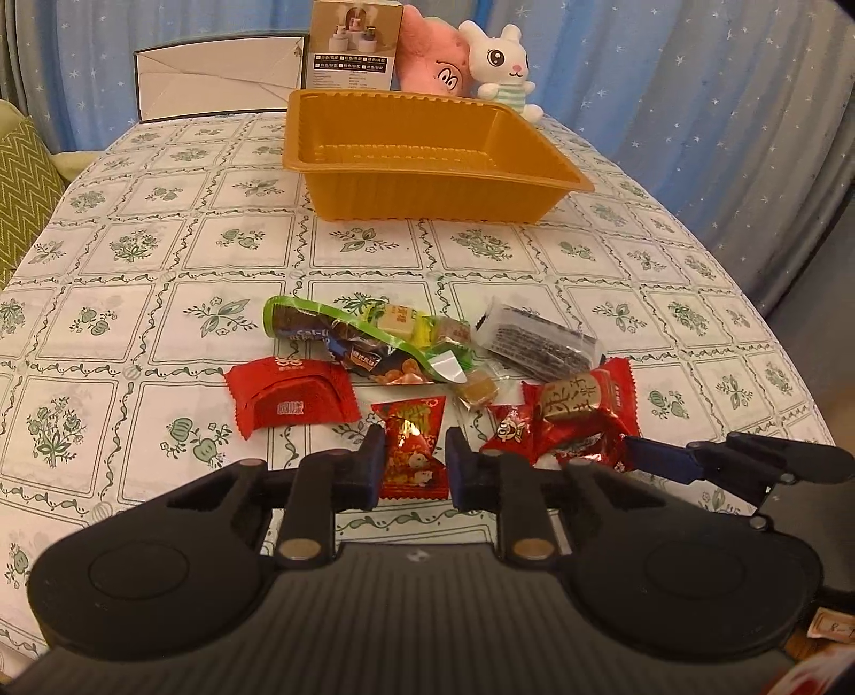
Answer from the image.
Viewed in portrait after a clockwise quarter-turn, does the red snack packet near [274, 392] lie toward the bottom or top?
Top.

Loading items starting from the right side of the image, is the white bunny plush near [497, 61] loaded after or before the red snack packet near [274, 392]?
Before.

